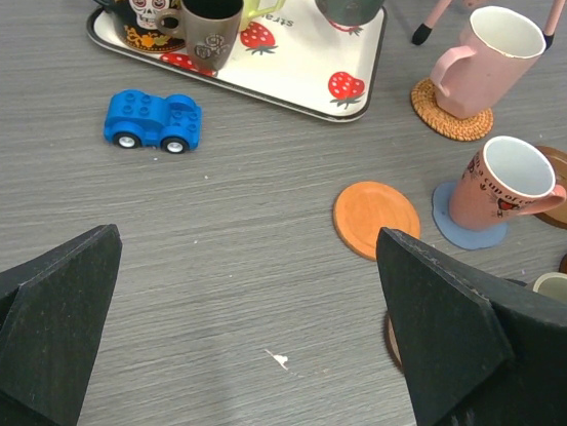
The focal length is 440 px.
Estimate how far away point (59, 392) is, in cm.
10.4
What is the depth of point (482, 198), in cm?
41.0
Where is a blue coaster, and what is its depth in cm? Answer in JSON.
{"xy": [471, 240], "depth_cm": 45.4}
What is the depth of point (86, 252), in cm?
11.9
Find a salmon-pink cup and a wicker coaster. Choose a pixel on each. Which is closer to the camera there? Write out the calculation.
Salmon-pink cup: pixel (507, 187), depth ≈ 38.5 cm
Wicker coaster: pixel (464, 130), depth ≈ 53.7 cm
Comparison: 38.5 < 53.7
Closer to the camera: salmon-pink cup
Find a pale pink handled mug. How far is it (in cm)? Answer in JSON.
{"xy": [477, 71], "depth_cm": 47.3}
